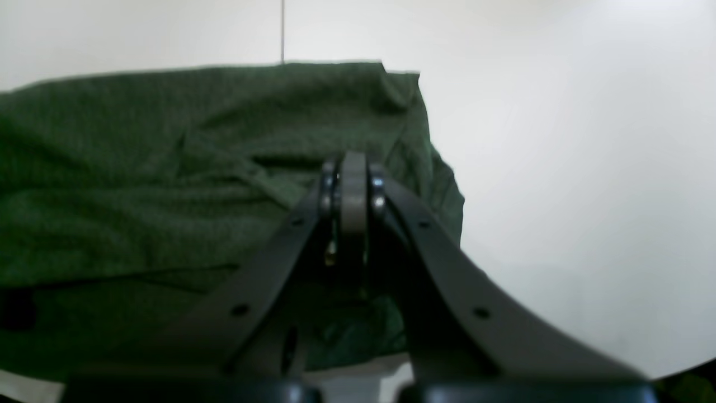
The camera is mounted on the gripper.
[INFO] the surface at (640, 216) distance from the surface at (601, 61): 11.8 cm
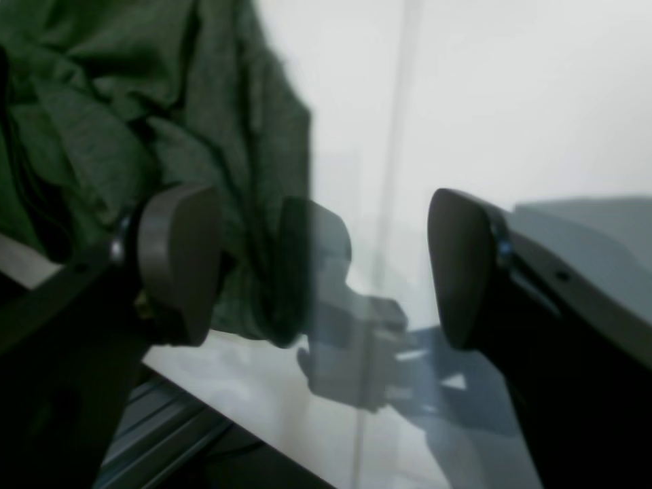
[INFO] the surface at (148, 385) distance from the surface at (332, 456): 19.4 cm
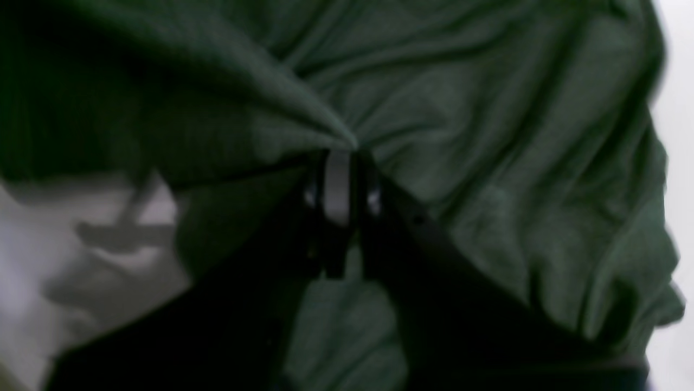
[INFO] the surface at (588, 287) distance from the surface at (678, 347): 17.7 cm
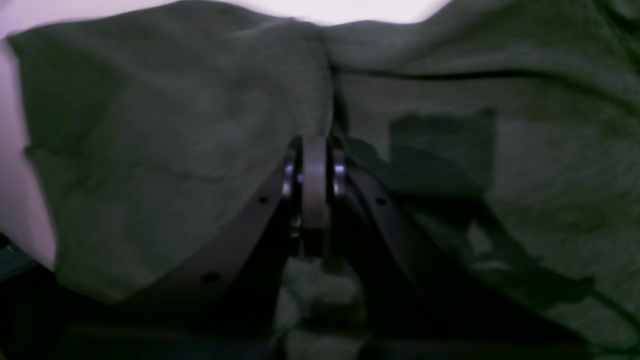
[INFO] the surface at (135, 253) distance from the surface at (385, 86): 25.9 cm
